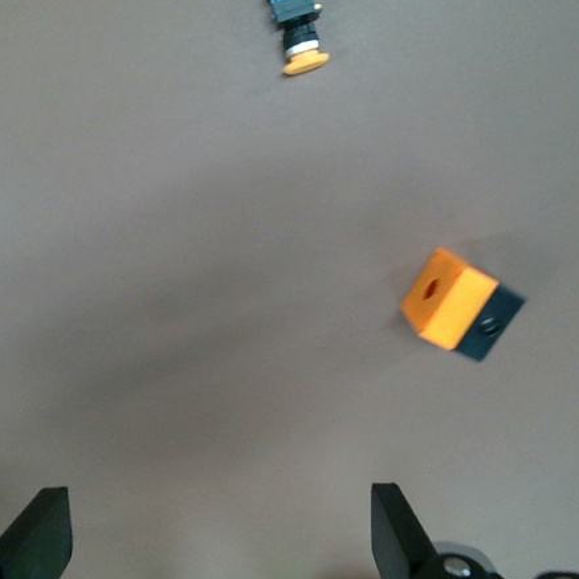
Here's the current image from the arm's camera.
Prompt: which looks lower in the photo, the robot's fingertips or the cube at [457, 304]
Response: In the photo, the robot's fingertips appear lower than the cube at [457, 304].

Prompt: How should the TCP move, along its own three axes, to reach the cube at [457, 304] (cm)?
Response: 19.0 cm to the right, 3.0 cm up and 28.5 cm forward in the hand's frame.

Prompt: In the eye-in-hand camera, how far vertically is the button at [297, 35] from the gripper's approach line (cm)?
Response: Shift 25.0 cm up to line up.

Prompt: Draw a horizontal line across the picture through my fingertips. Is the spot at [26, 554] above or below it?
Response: In the picture, the spot at [26, 554] is below the fingertips.

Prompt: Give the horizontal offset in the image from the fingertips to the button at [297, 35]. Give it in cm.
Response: 4.8 cm to the right.

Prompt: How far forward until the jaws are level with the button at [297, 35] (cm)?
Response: 27.8 cm or so.

